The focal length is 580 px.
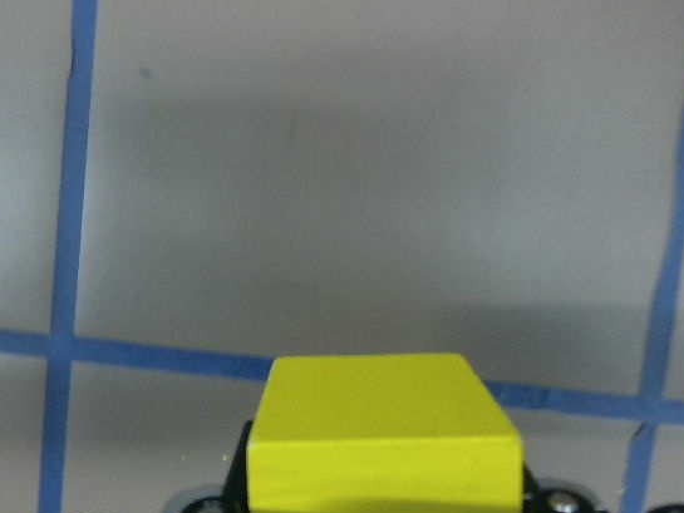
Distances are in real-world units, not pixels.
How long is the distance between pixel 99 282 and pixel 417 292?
5.08 inches

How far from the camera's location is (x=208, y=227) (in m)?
0.23

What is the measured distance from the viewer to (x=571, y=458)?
0.24 meters

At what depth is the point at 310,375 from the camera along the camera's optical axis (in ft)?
0.46

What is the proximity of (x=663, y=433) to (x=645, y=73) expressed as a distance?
145 millimetres

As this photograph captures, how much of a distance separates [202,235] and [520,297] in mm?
130

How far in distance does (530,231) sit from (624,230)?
37 millimetres

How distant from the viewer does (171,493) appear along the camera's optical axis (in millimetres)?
242

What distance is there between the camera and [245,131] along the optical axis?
23.0cm

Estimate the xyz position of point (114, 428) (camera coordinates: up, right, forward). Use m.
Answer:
(-0.071, -0.094, 0.240)

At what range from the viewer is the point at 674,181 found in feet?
0.77

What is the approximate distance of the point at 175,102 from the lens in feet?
0.75

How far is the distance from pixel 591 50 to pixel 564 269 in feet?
0.28

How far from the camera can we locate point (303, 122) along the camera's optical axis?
0.23 m

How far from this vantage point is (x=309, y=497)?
4.35 inches

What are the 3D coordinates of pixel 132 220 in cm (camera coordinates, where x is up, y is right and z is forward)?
(1.5, -8.5, 23.3)

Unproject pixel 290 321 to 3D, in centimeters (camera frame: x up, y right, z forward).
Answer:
(-2.7, -2.1, 23.7)

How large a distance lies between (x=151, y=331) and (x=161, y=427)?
0.131 feet
